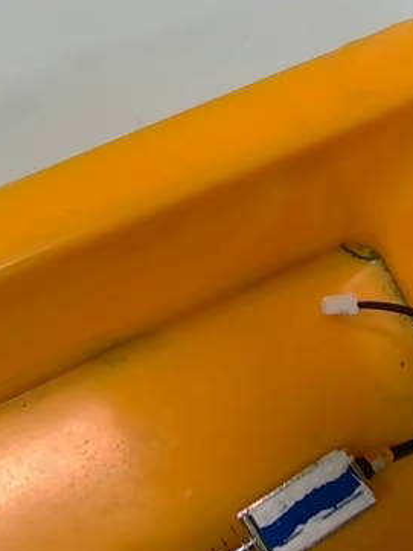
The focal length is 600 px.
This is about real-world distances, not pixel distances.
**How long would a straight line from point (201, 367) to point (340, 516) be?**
It comes to 5.2 cm.

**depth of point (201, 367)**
Estimated at 16.1 cm.

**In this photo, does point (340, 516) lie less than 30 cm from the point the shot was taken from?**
Yes

